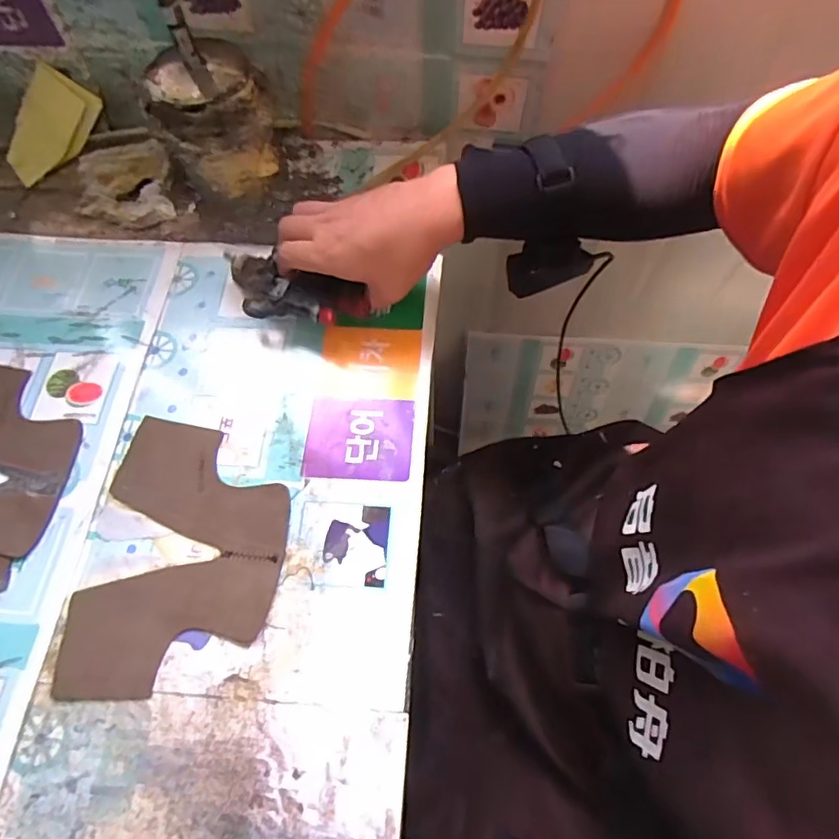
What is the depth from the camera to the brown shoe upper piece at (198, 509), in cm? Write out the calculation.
Edges: (219, 431), (129, 700)
True span across the line of sight ≈ 20.8 cm
Apparent span = √((219 - 129)² + (700 - 431)²) = 284 px
Focal length ≈ 550 px
Depth = focal length × true span / apparent span = 550 × 20.8 / 284 = 40.3 cm
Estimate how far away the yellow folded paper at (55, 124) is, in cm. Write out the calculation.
Edges: (74, 80), (22, 184)
True span across the line of sight ≈ 11.7 cm
Apparent span = √((74 - 22)² + (184 - 80)²) = 116 px
Depth = focal length × true span / apparent span = 550 × 11.7 / 116 = 55.5 cm
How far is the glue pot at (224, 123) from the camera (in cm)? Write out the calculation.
Edges: (208, 38), (208, 196)
True span across the line of sight ≈ 14.1 cm
Apparent span = 196 - 38 = 158 px
Depth = focal length × true span / apparent span = 550 × 14.1 / 158 = 49.1 cm
